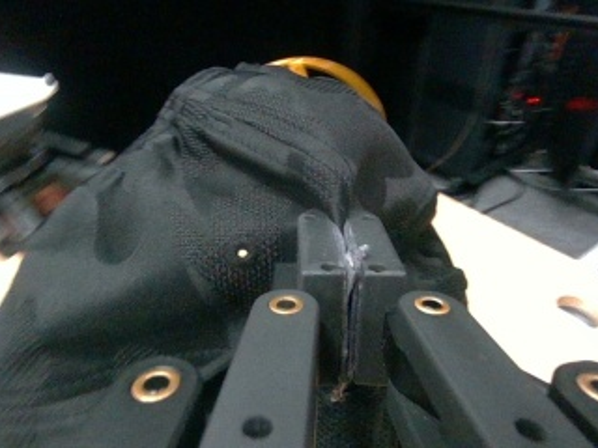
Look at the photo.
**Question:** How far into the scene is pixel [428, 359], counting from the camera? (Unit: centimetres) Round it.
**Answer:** Roughly 6 cm from the viewpoint.

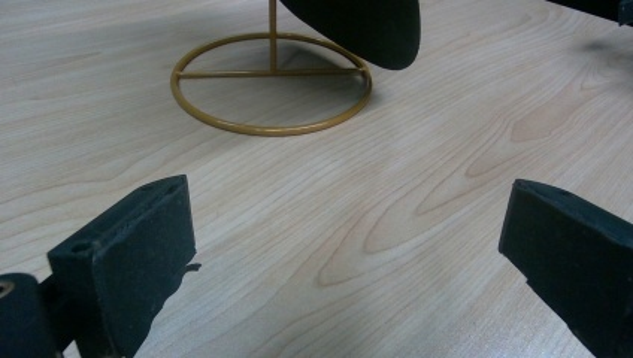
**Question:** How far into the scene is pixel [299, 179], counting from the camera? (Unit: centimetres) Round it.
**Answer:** Roughly 18 cm from the viewpoint.

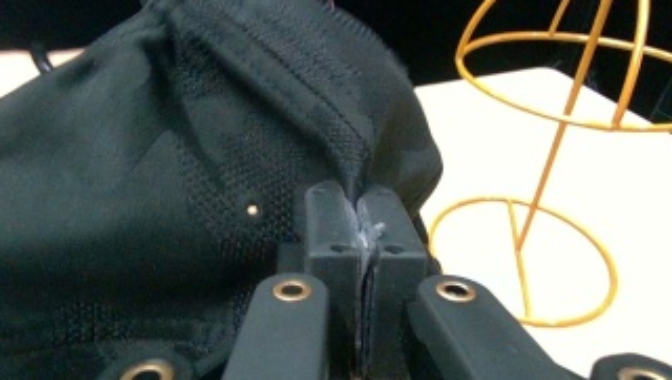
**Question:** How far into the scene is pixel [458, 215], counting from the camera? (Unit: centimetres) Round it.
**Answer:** Roughly 47 cm from the viewpoint.

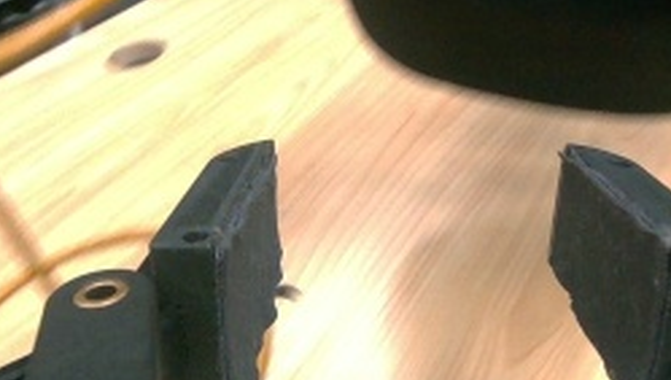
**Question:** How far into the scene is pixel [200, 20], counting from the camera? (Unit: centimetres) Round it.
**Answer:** Roughly 54 cm from the viewpoint.

